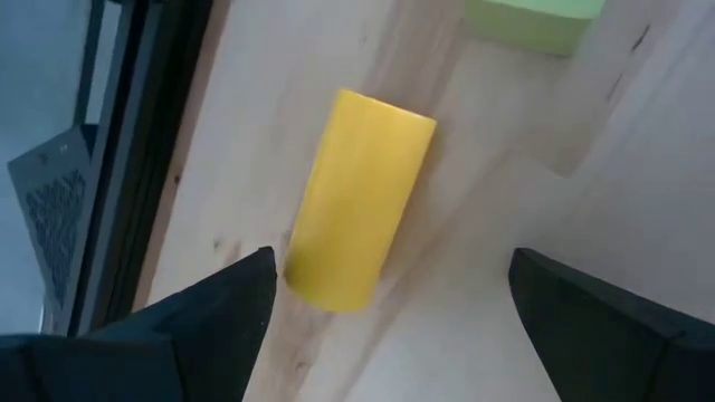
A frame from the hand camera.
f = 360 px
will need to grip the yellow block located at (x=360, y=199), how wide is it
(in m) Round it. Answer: My estimate is 0.03 m.
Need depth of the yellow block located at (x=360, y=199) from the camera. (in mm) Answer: Roughly 96 mm.
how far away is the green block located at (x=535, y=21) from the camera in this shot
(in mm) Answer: Depth: 78 mm.
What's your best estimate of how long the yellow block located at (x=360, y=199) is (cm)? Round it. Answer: 6 cm, roughly.
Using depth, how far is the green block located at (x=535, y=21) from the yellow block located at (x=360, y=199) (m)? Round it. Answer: Close to 0.06 m.
